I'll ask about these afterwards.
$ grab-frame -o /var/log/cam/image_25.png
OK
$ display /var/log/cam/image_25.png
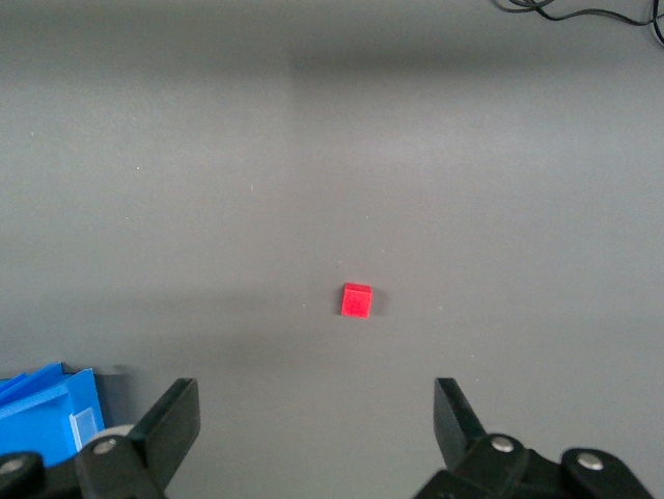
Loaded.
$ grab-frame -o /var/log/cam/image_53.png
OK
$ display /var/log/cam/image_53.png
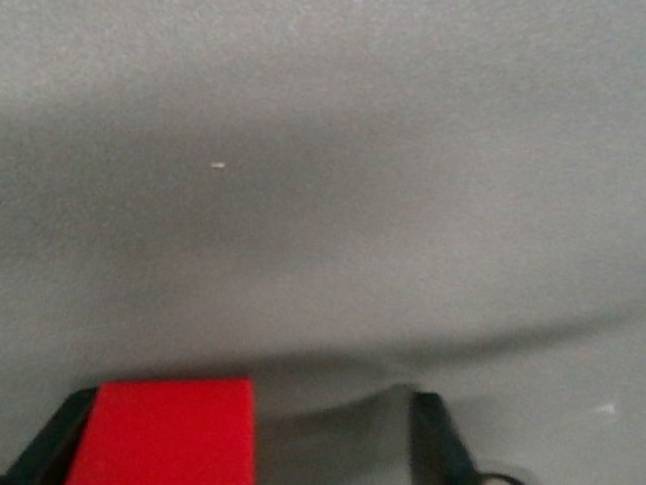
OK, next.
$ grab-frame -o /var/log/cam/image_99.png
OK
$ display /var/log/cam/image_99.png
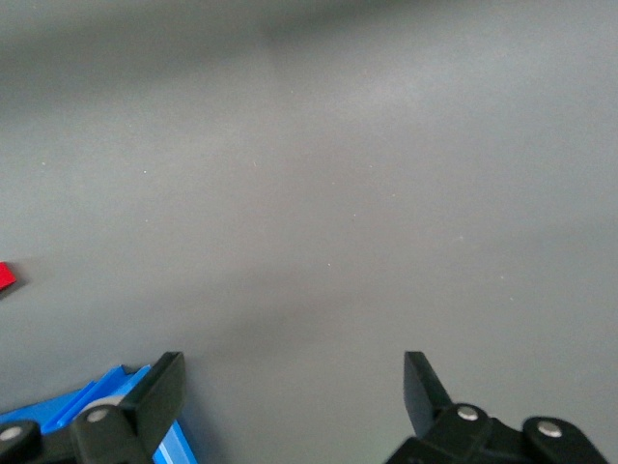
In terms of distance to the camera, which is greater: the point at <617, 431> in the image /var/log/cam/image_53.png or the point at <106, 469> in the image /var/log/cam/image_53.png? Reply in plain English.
Between the point at <617, 431> in the image /var/log/cam/image_53.png and the point at <106, 469> in the image /var/log/cam/image_53.png, the greater distance from the camera belongs to the point at <617, 431> in the image /var/log/cam/image_53.png.
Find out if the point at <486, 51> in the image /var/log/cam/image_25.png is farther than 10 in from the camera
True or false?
True
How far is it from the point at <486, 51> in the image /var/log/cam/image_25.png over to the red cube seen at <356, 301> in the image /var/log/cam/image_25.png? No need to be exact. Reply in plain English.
The Euclidean distance from the point at <486, 51> in the image /var/log/cam/image_25.png to the red cube seen at <356, 301> in the image /var/log/cam/image_25.png measures 14 in.
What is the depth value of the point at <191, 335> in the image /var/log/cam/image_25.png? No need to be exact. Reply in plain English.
The estimated depth of the point at <191, 335> in the image /var/log/cam/image_25.png from the camera is 23 in.
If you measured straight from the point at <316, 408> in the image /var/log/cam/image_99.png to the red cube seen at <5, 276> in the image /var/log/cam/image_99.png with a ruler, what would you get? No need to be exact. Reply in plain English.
A straight line from the point at <316, 408> in the image /var/log/cam/image_99.png to the red cube seen at <5, 276> in the image /var/log/cam/image_99.png would be 20 in long.
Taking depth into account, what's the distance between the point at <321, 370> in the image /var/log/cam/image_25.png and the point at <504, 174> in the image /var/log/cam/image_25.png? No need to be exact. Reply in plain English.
Going straight from the point at <321, 370> in the image /var/log/cam/image_25.png to the point at <504, 174> in the image /var/log/cam/image_25.png covers 15 in.
